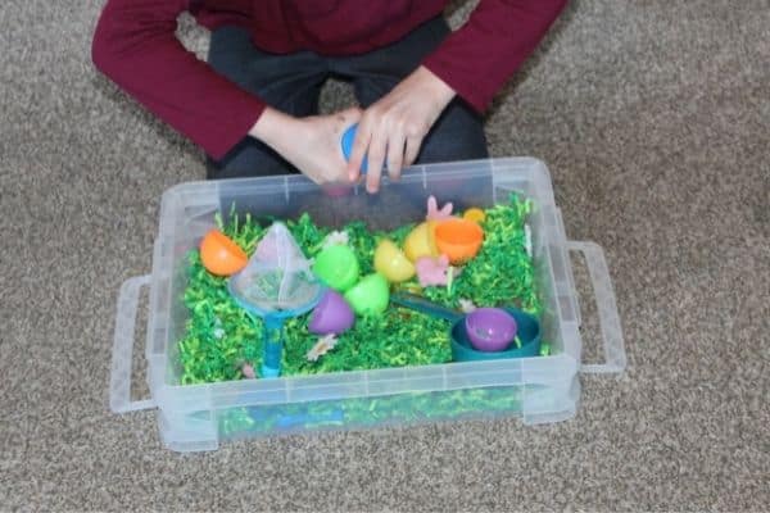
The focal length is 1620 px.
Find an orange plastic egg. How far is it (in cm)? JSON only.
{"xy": [458, 239], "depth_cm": 147.7}
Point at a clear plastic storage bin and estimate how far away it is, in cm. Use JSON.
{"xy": [380, 385], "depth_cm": 136.1}
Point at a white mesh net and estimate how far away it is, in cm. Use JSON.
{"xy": [276, 275], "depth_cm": 145.8}
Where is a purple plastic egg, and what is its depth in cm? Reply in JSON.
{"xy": [490, 328], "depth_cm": 141.0}
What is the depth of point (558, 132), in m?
1.68
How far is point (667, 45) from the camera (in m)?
1.76
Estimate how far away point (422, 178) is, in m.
1.51
